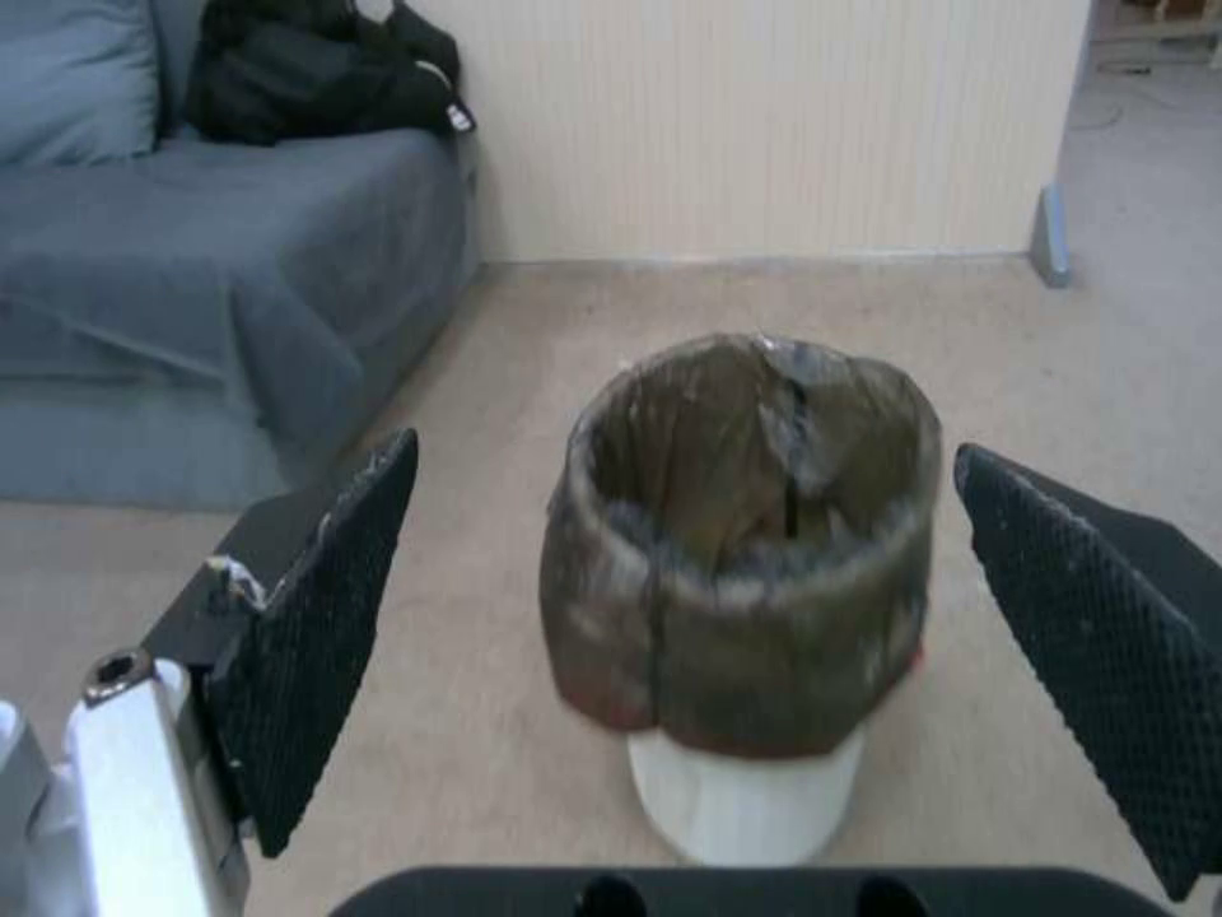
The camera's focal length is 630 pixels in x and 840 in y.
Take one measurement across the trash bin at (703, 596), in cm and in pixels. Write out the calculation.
Actual size ≈ 24.3 cm
Edge pixels: (539, 581), (926, 618)
Size in the image = sqrt((926 - 539)^2 + (618 - 581)^2) = 389 px
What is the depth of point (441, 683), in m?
0.64
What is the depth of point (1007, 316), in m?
1.09
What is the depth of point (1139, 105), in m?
2.01
